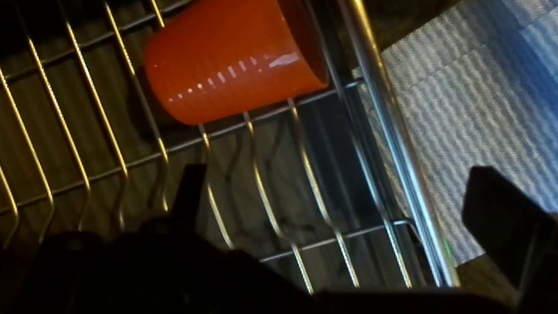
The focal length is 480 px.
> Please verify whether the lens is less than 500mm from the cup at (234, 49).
Yes.
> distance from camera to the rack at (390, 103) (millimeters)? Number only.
238
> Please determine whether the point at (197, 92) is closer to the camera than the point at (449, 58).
Yes.
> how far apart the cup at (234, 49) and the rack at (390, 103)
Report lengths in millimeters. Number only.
81
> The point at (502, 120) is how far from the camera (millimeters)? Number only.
332
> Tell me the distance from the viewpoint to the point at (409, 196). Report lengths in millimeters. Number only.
257
